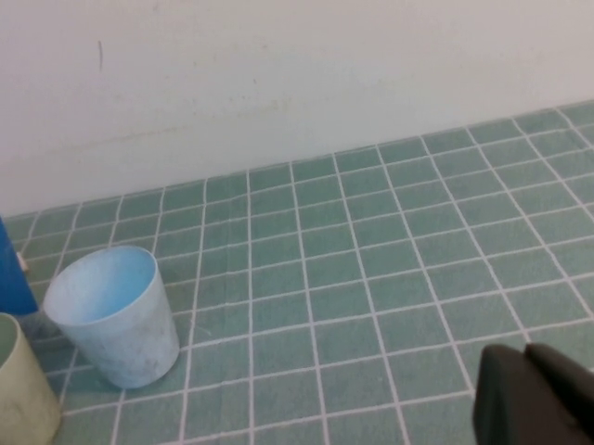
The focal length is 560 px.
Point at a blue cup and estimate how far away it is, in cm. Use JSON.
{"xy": [117, 316], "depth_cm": 34.9}
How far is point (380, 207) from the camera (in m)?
0.514
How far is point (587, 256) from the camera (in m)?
0.429
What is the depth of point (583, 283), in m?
0.410
